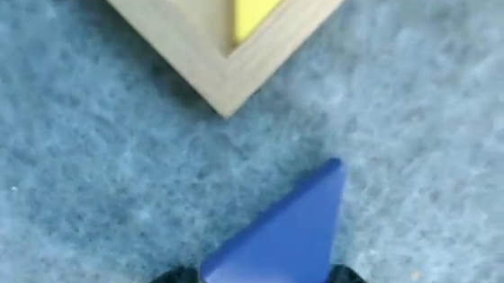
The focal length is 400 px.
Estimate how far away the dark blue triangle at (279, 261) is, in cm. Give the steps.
True size ≈ 3.0 cm
Endpoints: (217, 250), (330, 271)
Size in the image = √((330 − 217)² + (271 − 250)²) = 115 px
Distance = focal length × true size ÷ size in the image = 400 × 3.0 ÷ 115 = 10.4 cm
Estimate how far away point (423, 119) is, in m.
0.11
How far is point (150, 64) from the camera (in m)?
0.10
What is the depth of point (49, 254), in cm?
11.3
